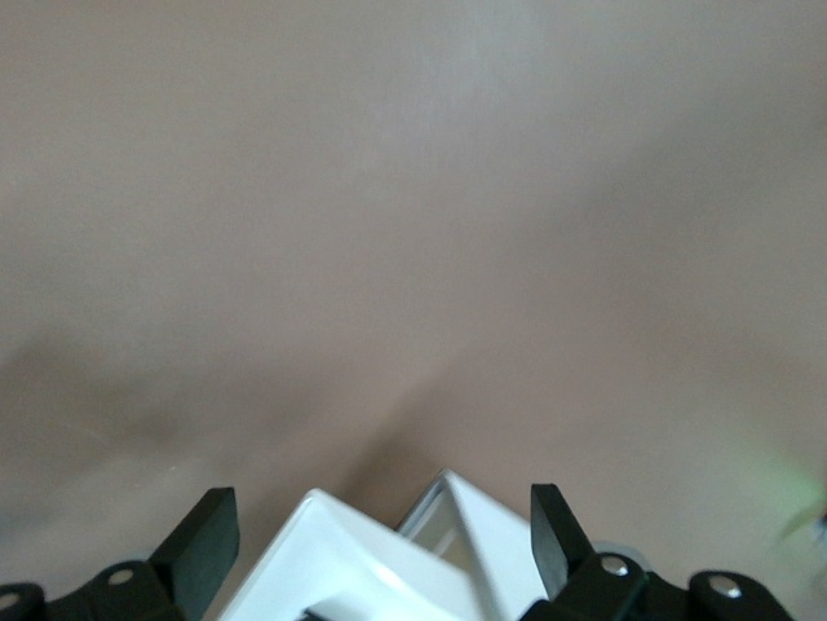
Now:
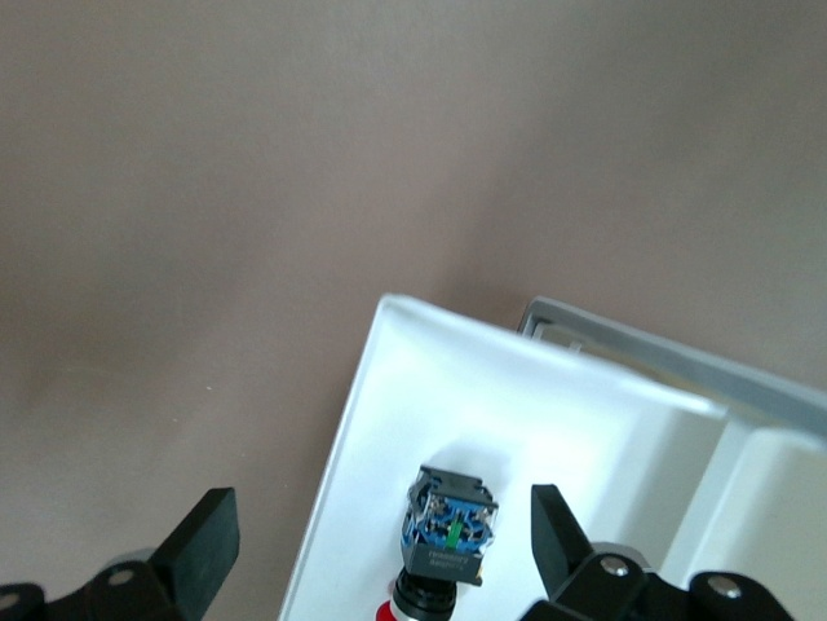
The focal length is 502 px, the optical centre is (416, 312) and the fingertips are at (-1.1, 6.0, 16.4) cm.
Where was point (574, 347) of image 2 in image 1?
[441, 546]
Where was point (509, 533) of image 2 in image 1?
out of view
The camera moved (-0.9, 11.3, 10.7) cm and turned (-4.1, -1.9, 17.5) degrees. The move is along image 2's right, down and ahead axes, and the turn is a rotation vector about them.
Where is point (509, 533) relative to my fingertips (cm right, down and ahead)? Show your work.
In image 1: out of view, so can't triangulate
Depth ≈ 25.2 cm
Right of the camera = (x − centre x) × depth / focal length = (509 − 416) × 25.2 / 502 = 4.7 cm
Down from the camera = (y − centre y) × depth / focal length = (533 − 312) × 25.2 / 502 = 11.1 cm
Offset = (right, down, depth) − fingertips = (4.7, 11.1, 25.2) − (-1.1, 6.0, 16.4) = (5.8, 5.1, 8.8) cm
Between the fingers? no
